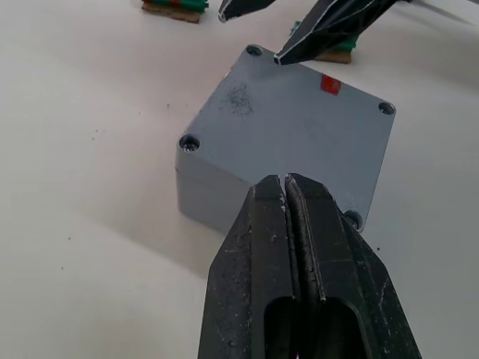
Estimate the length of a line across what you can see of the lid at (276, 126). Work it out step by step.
Actual size ≈ 7.3 cm
Edges: (209, 98), (379, 169)
Apparent size = √((379 - 209)² + (169 - 98)²) = 184 px
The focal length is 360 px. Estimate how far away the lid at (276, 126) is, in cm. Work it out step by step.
Depth = focal length × actual size / apparent size = 360 × 7.3 / 184 = 14.3 cm
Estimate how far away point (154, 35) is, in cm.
24.5
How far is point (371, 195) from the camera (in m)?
0.135
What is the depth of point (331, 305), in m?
0.057
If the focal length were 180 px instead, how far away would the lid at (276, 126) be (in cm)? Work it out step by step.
Depth = focal length × actual size / apparent size = 180 × 7.3 / 184 = 7.1 cm
